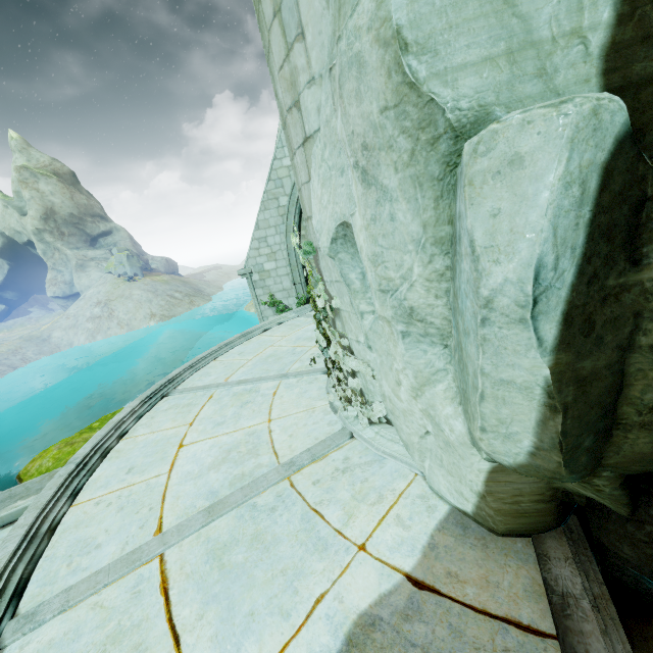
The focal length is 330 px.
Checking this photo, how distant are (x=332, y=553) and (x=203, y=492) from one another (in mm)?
1904

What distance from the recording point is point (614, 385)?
1548 millimetres

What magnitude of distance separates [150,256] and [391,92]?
69427 millimetres

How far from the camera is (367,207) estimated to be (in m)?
2.23

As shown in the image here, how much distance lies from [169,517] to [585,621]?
150 inches

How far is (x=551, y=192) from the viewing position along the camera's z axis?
1183mm

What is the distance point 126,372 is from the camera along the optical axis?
124 feet

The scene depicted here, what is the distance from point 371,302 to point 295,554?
2.42 m

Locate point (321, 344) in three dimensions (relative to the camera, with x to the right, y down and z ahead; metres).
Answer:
(-0.07, 0.27, 4.91)

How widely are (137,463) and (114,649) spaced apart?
267cm

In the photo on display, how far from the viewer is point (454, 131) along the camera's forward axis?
1.55 meters

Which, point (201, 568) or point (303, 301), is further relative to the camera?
point (303, 301)

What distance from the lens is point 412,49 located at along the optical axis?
4.98 feet

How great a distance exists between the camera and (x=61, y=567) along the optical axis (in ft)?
11.1

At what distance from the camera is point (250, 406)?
19.0 feet

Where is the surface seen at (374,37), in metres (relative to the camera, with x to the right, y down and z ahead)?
(0.24, -1.43, 1.62)

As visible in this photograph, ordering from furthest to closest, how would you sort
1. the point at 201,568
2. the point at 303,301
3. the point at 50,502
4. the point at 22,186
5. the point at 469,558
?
the point at 22,186, the point at 303,301, the point at 50,502, the point at 201,568, the point at 469,558

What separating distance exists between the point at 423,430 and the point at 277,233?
10.5 metres

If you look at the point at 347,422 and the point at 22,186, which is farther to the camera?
the point at 22,186

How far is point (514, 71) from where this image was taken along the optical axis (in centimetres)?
145

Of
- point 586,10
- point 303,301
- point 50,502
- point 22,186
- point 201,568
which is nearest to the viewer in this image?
point 586,10

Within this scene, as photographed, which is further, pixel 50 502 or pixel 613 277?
pixel 50 502

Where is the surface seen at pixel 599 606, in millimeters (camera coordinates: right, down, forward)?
(1822, 1870, 2180)
